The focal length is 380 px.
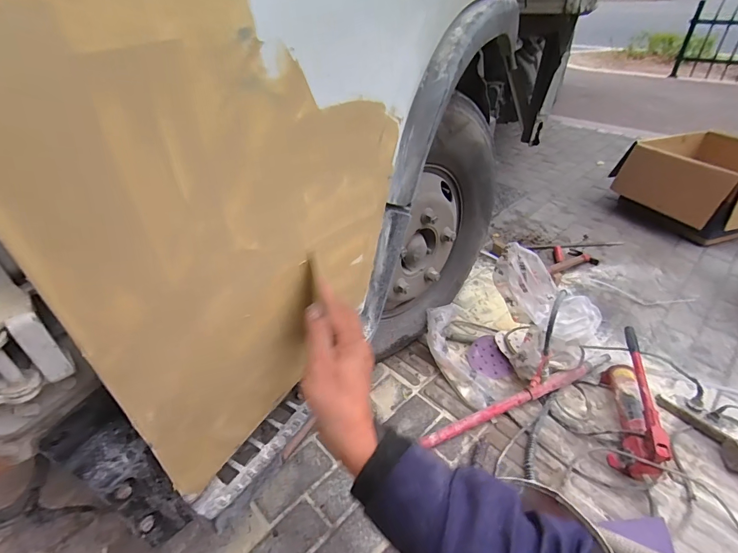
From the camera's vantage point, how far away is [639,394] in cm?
95.1

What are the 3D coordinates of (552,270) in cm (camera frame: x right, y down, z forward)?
(69.1, -2.3, 144.7)

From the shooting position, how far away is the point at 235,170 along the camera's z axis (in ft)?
1.05

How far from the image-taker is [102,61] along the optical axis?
8.66 inches

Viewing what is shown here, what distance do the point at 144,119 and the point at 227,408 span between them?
0.29 metres

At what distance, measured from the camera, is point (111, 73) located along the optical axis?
225 mm

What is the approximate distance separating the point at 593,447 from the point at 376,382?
571 millimetres

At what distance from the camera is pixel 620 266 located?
1.56 m

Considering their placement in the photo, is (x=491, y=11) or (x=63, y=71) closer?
(x=63, y=71)

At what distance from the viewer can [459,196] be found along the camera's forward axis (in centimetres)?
107.8

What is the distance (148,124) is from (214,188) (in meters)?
0.07

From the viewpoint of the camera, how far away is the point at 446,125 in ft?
2.92

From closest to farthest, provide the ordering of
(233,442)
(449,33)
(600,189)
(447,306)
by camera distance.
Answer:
(233,442), (449,33), (447,306), (600,189)

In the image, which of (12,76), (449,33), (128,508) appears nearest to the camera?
(12,76)

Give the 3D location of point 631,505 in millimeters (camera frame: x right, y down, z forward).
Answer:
(570, 497, 832)

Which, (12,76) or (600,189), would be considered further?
(600,189)

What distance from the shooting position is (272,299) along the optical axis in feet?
1.37

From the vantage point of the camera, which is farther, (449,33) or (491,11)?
(491,11)

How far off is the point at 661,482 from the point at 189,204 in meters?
1.13

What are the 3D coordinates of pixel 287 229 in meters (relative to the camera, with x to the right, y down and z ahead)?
(-0.086, -0.050, 0.404)

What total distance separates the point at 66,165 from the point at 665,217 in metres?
2.08

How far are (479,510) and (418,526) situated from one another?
5.5 centimetres

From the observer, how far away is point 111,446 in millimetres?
364
